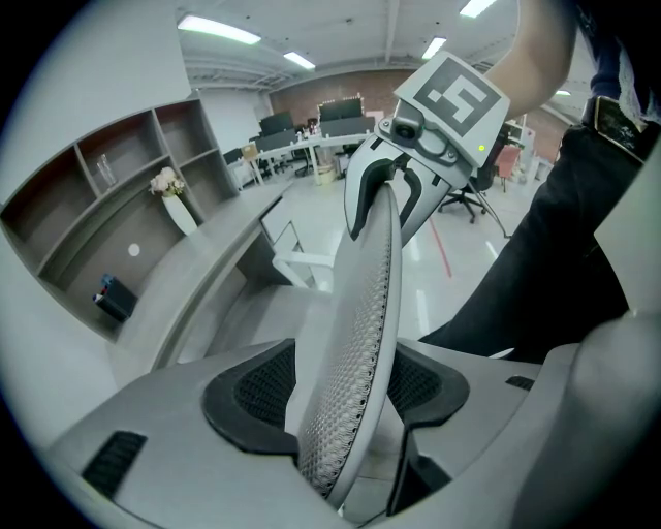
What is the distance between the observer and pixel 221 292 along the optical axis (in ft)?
2.389

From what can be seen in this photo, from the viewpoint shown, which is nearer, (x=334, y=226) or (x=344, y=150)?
(x=334, y=226)

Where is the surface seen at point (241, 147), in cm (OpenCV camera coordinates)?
(-167.9, -215.3, 221.0)

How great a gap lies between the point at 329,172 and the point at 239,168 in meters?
2.519

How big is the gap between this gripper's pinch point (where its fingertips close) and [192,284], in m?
0.415

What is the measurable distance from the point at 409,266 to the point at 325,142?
2184mm

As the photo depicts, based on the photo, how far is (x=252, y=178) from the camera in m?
3.697

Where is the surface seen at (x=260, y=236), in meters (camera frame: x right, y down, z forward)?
(-0.298, -0.118, 0.605)

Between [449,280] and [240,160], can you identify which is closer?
[449,280]

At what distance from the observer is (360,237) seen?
0.165m

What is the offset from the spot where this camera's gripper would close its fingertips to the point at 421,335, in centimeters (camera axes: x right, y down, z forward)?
(50.1, 35.2, 67.0)

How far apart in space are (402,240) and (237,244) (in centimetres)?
49.6

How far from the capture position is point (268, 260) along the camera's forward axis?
2.373 feet

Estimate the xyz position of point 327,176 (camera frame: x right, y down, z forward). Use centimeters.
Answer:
(-8.9, -154.8, 250.9)

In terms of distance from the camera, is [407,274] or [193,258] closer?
[193,258]

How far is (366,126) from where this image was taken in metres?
1.739

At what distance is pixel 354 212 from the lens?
162 mm

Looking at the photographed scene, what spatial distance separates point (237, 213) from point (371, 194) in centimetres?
59.5

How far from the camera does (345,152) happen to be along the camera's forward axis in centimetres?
258.0

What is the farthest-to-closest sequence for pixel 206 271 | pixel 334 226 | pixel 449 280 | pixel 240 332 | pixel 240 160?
pixel 240 160 → pixel 334 226 → pixel 449 280 → pixel 240 332 → pixel 206 271

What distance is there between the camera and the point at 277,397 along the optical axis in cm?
7.1

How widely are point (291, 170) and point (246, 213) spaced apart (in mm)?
3911

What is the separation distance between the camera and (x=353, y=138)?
6.211ft

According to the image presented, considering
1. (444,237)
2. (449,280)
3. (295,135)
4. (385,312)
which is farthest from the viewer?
(295,135)

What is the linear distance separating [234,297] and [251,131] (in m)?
4.905

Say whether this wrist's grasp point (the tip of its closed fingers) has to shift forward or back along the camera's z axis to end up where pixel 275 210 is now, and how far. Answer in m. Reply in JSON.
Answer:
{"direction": "forward", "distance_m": 0.522}

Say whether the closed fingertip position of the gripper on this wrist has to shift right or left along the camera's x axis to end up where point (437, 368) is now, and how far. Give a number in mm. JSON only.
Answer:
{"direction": "right", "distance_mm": 31}
